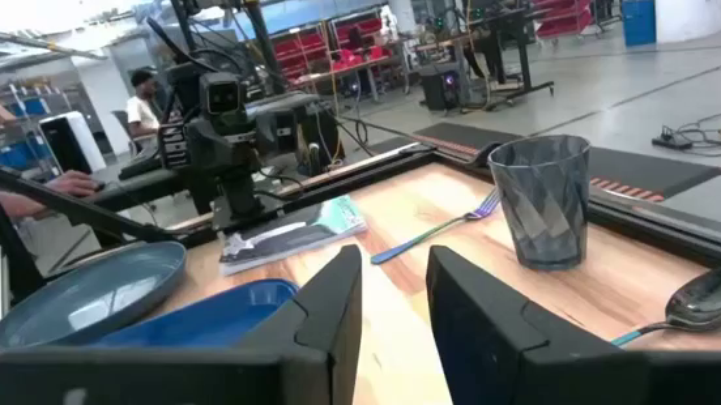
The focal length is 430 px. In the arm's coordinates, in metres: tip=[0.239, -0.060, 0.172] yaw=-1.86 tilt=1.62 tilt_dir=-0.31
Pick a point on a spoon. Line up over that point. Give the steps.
Spoon: at (711, 301)
Where the gripper would land: below the picture
Gap right in the picture ≈ 0.206 m
Gap up in the picture ≈ 0.168 m
Picture right, in the arm's axes = (cos(yaw), sin(yaw)) = (cos(-1.86), sin(-1.86)) = (-0.285, -0.958)
Picture up, in the arm's axes = (-sin(yaw), cos(yaw)) = (0.958, -0.285)
Move = gap right × picture right + gap up × picture up = 0.206 × (-0.285, -0.958) + 0.168 × (0.958, -0.285) = (0.102, -0.245) m
New position = tip + move = (0.239, -0.060) + (0.102, -0.245) = (0.341, -0.305) m
Distance to move = √(0.102² + (-0.245)²) = 0.265 m
Lined up before moving (within 0.02 m)? 0.265 ≥ 0.02, so no
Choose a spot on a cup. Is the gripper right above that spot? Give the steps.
Cup: at (549, 204)
Where the gripper would land: below the picture
Gap right in the picture ≈ 0.137 m
Gap up in the picture ≈ 0.262 m
Picture right, in the arm's axes = (cos(yaw), sin(yaw)) = (cos(-1.86), sin(-1.86)) = (-0.285, -0.958)
Picture up, in the arm's axes = (-sin(yaw), cos(yaw)) = (0.958, -0.285)
Move = gap right × picture right + gap up × picture up = 0.137 × (-0.285, -0.958) + 0.262 × (0.958, -0.285) = (0.212, -0.206) m
New position = tip + move = (0.239, -0.060) + (0.212, -0.206) = (0.451, -0.266) m
Distance to move = √(0.212² + (-0.206)²) = 0.296 m
Lined up (within 0.02 m)? 0.296 ≥ 0.02, so no
